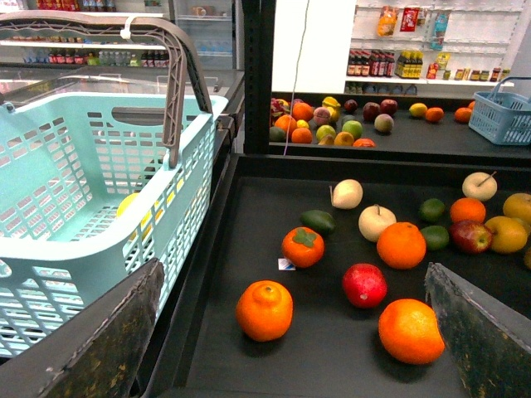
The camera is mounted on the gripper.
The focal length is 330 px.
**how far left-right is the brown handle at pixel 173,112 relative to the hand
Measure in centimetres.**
left 9.0 cm

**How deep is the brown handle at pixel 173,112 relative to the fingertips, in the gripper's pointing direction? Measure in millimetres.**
221 mm

